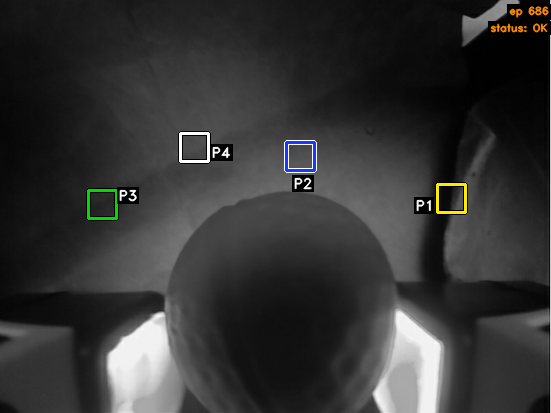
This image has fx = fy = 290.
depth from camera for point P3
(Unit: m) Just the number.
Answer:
0.065
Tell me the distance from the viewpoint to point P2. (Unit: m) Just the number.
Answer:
0.070
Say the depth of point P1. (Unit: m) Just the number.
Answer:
0.072
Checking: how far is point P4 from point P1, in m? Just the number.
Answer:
0.067
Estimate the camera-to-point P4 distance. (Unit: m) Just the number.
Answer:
0.065
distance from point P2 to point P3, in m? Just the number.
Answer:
0.048
